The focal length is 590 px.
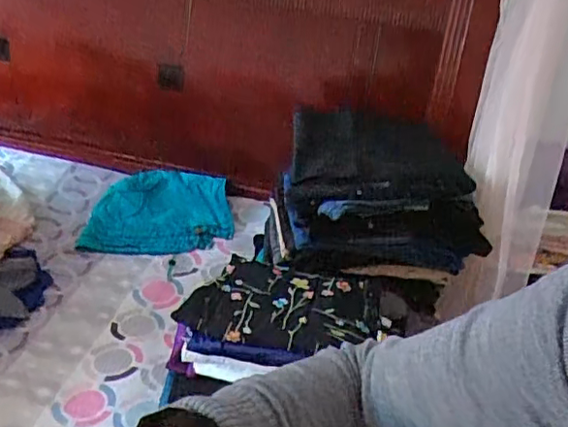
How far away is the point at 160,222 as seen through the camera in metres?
1.446

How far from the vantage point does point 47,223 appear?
146.9 centimetres

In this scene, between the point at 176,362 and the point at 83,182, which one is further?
the point at 83,182

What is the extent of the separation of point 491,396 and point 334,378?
10.2 cm

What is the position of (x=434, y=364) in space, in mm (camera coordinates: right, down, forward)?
(84, 84, 330)

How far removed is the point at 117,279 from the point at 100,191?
1.237ft

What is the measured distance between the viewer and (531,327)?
0.285 metres

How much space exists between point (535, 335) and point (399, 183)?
2.300ft

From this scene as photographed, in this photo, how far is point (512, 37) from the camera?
852 mm

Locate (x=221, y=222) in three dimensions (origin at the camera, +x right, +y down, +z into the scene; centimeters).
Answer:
(-15.3, 2.2, 145.0)

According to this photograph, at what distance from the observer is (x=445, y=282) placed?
107.3 centimetres

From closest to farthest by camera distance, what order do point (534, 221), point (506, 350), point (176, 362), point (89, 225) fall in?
1. point (506, 350)
2. point (176, 362)
3. point (534, 221)
4. point (89, 225)

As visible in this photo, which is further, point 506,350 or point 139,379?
point 139,379

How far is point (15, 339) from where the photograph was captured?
1.142 meters

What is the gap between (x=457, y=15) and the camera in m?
1.007

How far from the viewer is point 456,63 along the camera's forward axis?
3.649 feet

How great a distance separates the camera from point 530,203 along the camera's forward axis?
101.1 centimetres

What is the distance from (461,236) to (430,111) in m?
0.330

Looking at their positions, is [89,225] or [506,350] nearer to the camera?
[506,350]

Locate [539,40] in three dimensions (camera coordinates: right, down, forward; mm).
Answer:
(336, -228, 770)

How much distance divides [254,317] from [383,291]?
0.317 metres

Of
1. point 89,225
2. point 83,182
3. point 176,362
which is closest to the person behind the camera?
point 176,362

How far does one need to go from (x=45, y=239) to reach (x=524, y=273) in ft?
3.522
